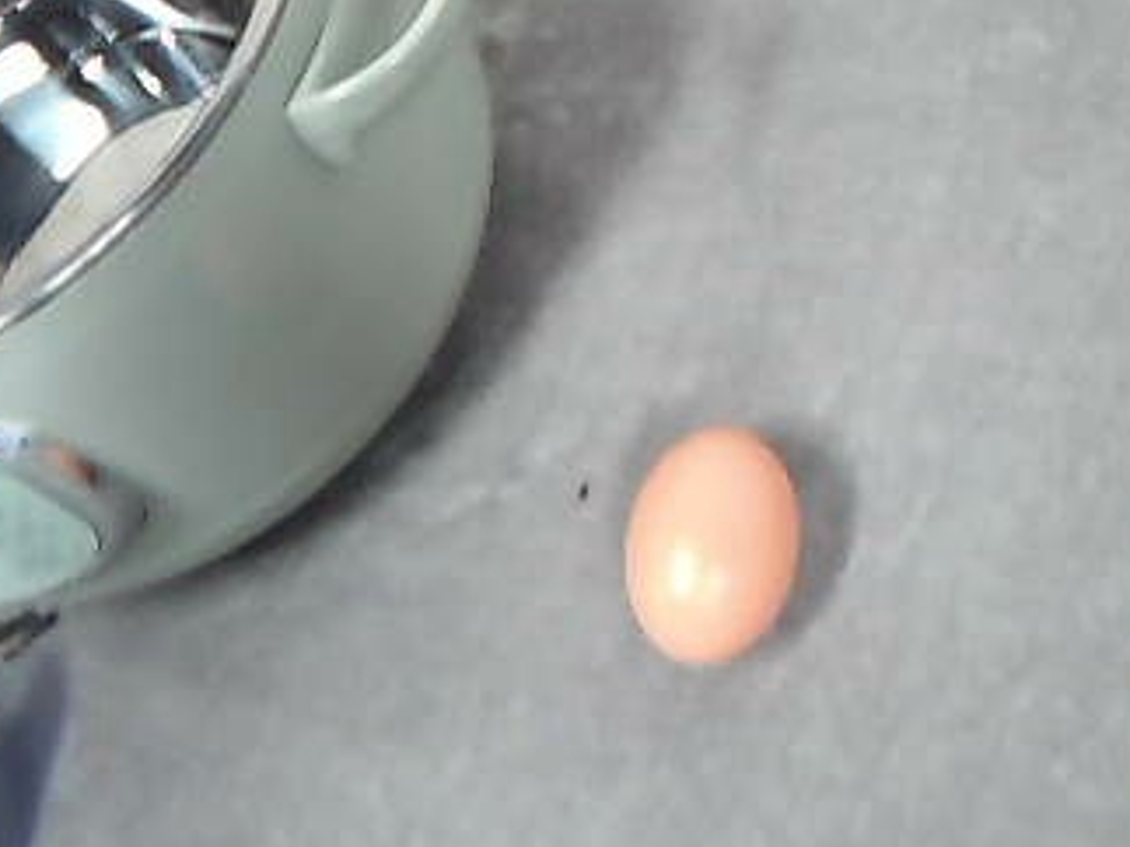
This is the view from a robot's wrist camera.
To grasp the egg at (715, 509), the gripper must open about 0.04 meters.
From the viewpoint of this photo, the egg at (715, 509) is 0.38 meters away.
